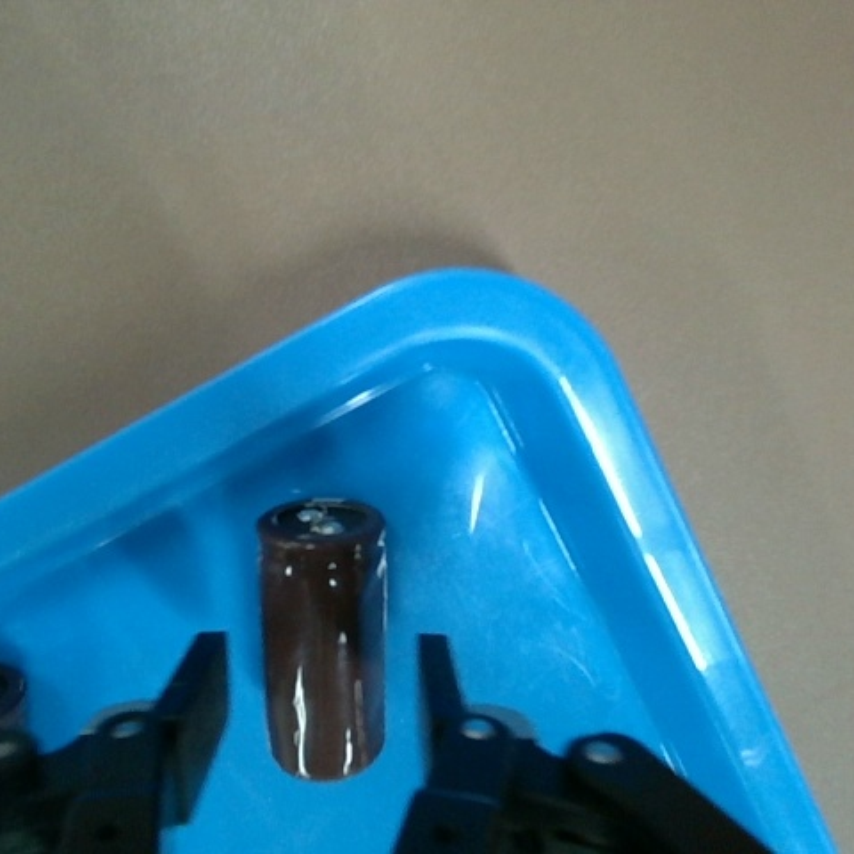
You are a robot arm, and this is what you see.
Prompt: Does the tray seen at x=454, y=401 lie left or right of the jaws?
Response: Right

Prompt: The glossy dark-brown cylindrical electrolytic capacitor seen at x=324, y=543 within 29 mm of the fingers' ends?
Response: No

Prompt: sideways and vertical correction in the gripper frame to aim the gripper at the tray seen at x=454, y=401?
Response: Right: 32 mm, then up: 70 mm

